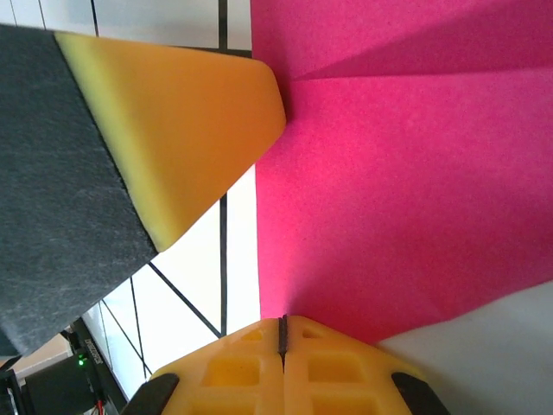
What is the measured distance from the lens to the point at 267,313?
10.5 cm

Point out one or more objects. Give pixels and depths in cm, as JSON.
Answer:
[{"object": "paper", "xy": [406, 198], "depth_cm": 6.1}]

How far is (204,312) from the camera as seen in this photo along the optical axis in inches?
5.52

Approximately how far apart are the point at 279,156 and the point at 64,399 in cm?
40.0

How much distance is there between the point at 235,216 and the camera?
0.105m

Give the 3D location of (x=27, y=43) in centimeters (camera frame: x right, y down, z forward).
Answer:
(-3.3, -2.2, 4.5)

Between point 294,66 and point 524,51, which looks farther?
point 294,66

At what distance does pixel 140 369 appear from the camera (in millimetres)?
254

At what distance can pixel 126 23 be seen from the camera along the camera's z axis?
0.421 ft

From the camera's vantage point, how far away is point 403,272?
0.066 meters

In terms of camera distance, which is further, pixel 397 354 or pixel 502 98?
pixel 397 354

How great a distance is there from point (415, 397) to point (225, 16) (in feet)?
0.303

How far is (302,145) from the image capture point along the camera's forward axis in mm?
77

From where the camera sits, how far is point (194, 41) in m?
0.098

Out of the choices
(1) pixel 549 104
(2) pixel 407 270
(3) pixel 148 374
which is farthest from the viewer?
(3) pixel 148 374

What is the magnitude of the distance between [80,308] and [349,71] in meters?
0.065

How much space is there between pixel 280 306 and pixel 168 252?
74 mm

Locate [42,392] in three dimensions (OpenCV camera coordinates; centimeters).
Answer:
(-23.7, 18.4, 34.4)
